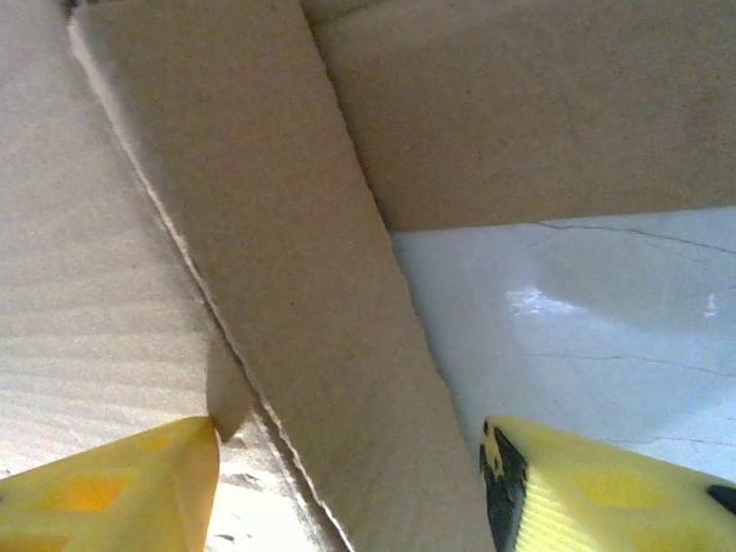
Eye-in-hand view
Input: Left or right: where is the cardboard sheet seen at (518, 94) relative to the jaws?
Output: Right
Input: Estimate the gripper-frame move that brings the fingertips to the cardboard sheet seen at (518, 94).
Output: Right by 1.2in, up by 2.4in and forward by 1.0in
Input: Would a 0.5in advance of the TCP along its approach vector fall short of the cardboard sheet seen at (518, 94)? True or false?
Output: True
